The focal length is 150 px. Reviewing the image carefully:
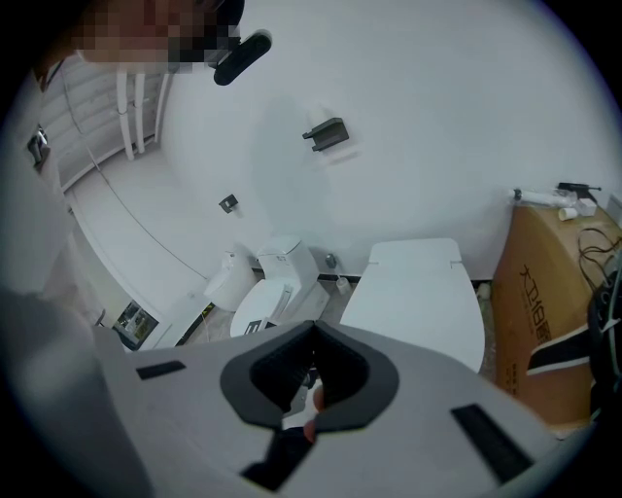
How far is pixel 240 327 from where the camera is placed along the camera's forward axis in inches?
30.06

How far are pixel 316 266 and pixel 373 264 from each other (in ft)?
1.541

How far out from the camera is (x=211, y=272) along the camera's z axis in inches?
80.12

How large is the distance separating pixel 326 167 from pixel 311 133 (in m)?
0.196

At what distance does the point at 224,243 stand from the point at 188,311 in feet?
3.891

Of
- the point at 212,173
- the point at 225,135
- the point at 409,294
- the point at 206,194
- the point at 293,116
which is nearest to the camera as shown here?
the point at 409,294

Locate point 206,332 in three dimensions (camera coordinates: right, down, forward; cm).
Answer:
(-147.6, 111.4, 157.3)

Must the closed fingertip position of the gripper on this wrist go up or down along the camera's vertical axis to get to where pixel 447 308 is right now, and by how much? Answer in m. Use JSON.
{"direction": "down", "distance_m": 0.133}

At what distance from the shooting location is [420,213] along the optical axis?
0.616m

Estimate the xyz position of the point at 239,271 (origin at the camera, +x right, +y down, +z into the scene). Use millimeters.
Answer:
(-864, 248, 1559)

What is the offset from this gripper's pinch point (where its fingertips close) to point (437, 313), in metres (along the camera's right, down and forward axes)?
(0.392, 0.147, 0.256)

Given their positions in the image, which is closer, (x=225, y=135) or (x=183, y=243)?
(x=225, y=135)

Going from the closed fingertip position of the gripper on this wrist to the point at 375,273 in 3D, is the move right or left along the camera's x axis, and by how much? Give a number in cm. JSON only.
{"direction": "right", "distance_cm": 26.5}

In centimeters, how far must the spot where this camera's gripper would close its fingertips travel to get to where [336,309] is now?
108.9

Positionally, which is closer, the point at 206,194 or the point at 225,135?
the point at 225,135

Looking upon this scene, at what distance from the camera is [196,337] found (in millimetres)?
1568

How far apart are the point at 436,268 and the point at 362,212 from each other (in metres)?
0.465

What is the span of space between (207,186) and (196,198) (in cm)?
52.9

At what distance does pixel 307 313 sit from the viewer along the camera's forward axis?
1024mm

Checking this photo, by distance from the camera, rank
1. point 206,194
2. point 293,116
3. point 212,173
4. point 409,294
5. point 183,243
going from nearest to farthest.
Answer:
point 409,294, point 293,116, point 212,173, point 206,194, point 183,243

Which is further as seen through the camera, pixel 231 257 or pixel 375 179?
pixel 231 257

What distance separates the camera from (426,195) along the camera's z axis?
0.551 meters

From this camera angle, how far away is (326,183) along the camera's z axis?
0.758 metres

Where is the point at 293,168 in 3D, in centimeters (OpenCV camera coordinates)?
(-12.3, -47.1, 78.2)

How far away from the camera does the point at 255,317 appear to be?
0.774 m

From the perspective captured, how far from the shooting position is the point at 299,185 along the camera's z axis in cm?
84.1

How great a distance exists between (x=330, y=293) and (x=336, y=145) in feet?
3.595
